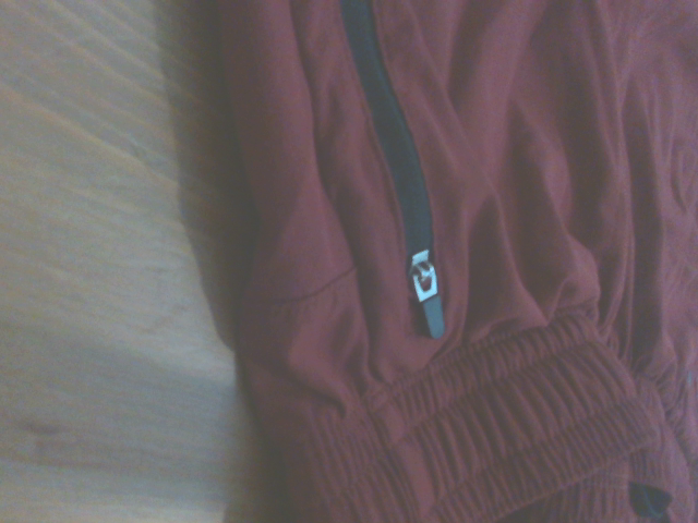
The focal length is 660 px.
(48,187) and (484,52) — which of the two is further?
(484,52)

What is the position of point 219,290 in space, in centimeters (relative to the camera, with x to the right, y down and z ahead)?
(-2.6, 0.4, 13.5)

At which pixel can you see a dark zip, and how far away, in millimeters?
(393, 151), 145 millimeters

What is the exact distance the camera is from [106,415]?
119 millimetres

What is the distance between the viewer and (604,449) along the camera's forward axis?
0.589 feet

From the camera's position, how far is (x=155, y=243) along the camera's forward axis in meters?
0.12

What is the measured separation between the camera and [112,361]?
11.9cm

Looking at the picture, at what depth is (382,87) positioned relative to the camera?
14.5cm

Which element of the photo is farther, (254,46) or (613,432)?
(613,432)

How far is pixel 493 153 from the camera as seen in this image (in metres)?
0.20

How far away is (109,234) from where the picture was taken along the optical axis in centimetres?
11.8

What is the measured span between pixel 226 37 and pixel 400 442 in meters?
0.10

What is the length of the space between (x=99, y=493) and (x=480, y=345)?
0.10 m

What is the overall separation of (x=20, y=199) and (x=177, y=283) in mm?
32

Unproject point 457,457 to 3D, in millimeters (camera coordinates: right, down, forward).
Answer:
(28, 47, 166)

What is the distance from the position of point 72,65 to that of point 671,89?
0.858ft

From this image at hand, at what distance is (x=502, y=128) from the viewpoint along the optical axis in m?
0.20

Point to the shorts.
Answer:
(513, 217)
